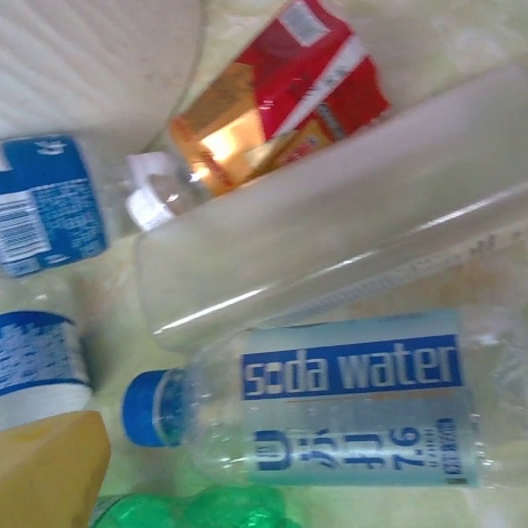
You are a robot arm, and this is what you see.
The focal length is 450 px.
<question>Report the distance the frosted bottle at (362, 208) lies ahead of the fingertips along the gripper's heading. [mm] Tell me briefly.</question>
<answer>Still 85 mm.</answer>
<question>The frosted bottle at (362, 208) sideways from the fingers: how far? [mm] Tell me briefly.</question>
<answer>Something like 14 mm to the right.</answer>
